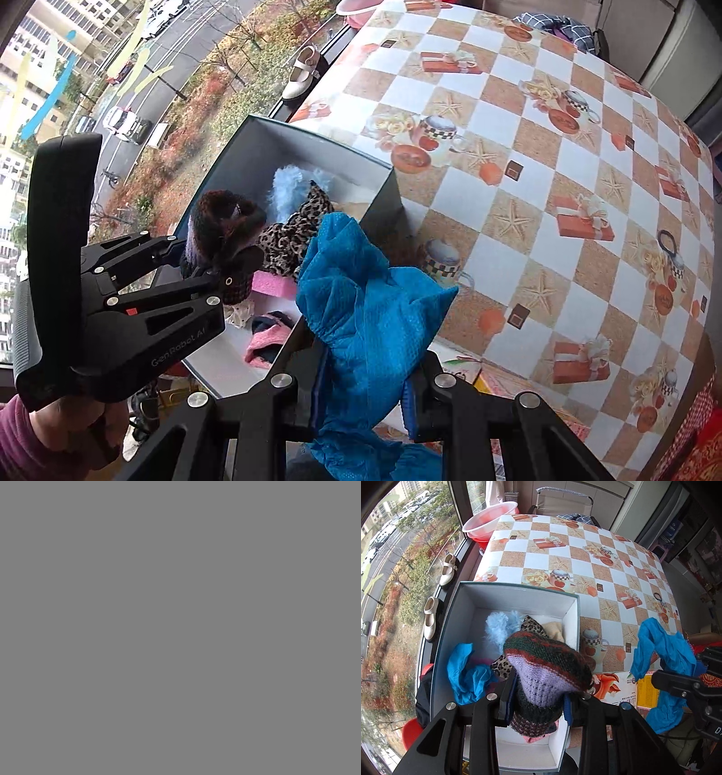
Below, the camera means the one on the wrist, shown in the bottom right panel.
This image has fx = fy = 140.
The vector from the open box at x=518, y=594 to the striped knit hat at x=548, y=662 has a length of 18 cm.
The distance from the camera to point x=618, y=686 is 21 cm.
The striped knit hat at x=548, y=662 is at a depth of 7 cm.
The camera's distance to the open box at x=518, y=594 comes out to 23 cm.
The 3D distance between point x=594, y=598 and point x=505, y=737 comes to 38 cm.
